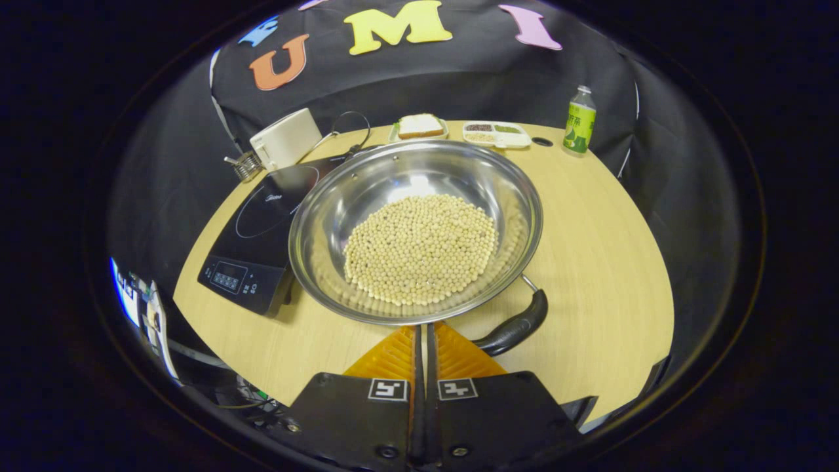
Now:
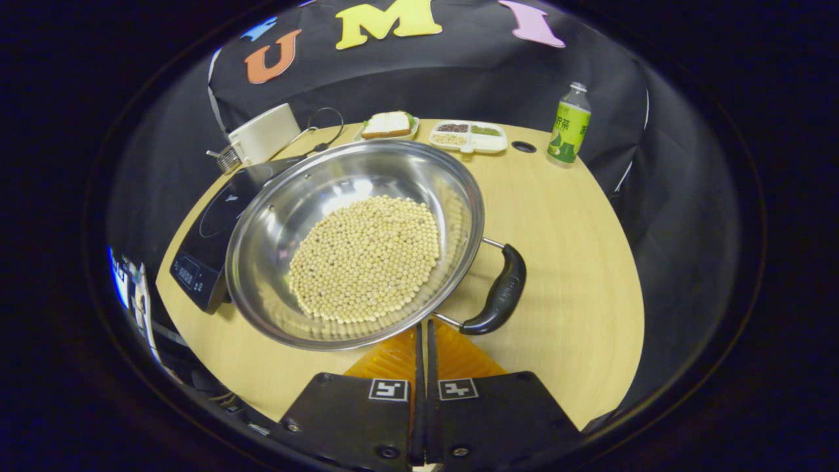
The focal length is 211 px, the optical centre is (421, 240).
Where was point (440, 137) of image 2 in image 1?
[472, 135]
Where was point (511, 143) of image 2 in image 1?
[532, 139]
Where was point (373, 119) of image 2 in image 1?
[403, 121]
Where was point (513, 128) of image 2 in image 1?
[529, 126]
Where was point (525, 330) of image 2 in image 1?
[587, 279]
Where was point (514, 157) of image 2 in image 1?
[536, 150]
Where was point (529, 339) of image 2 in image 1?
[591, 286]
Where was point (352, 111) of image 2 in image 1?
[374, 115]
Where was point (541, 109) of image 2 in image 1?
[547, 108]
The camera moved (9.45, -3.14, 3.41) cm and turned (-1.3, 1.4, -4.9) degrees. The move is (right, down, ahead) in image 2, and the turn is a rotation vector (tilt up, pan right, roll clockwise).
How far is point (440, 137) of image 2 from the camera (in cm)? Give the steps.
Same point in image 1: (472, 135)
Lens distortion: too large to triangulate
Depth ≈ 39.7 cm
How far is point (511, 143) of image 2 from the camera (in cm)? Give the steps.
Same point in image 1: (532, 139)
Lens distortion: too large to triangulate
Depth ≈ 38.8 cm
